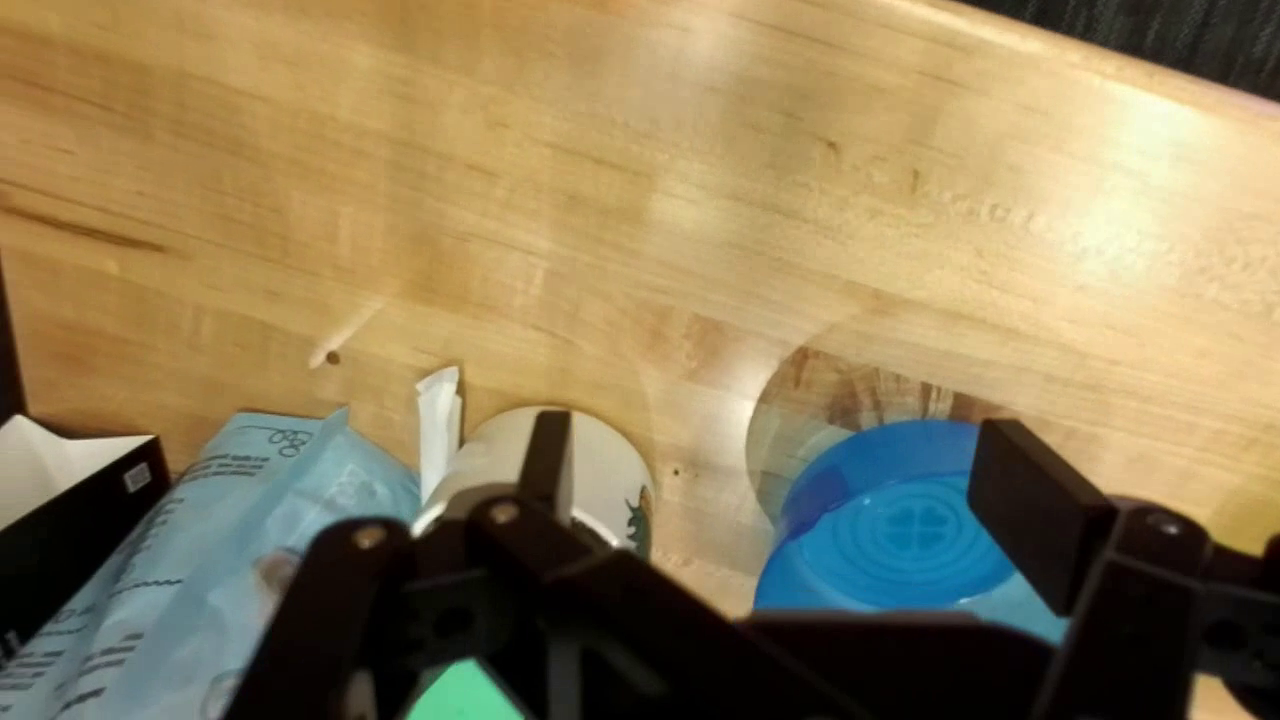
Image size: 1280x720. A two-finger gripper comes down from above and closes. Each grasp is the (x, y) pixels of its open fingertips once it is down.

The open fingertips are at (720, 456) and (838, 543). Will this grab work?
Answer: Yes

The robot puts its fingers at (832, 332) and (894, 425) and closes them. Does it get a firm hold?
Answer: No

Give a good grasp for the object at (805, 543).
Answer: [[708, 461], [840, 560]]

